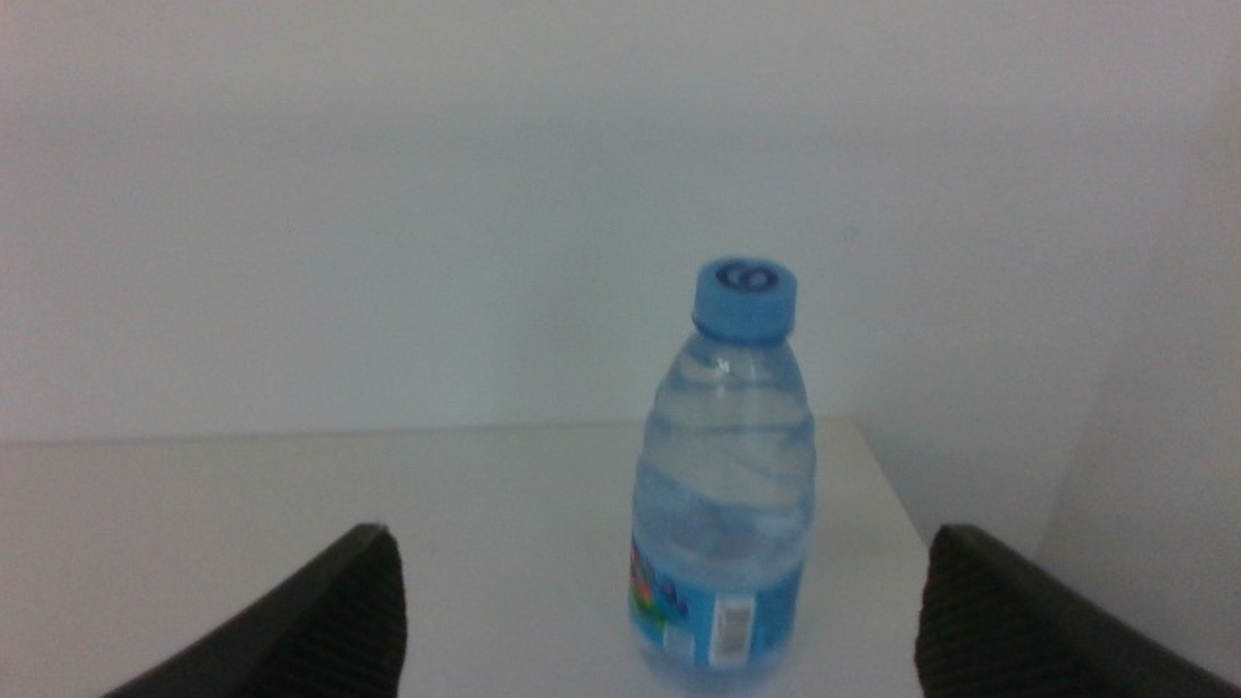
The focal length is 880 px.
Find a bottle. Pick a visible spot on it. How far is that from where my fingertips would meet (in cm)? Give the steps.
Where the fingertips would meet: at (669, 580), depth: about 11.9 cm
Bottle: at (724, 483), depth: about 29.0 cm
Ahead = object depth - fingertip depth = 29.0 - 11.9 = 17.1 cm
Right of the fingertips: about 2.8 cm
Down from the fingertips: about 1.4 cm
Total distance = sqrt(ahead^2 + right^2 + down^2) = sqrt(17.1^2 + 2.8^2 + 1.4^2) = 17.4 cm
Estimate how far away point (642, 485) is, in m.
0.309
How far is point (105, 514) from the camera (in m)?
0.403
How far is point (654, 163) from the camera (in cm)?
40.7
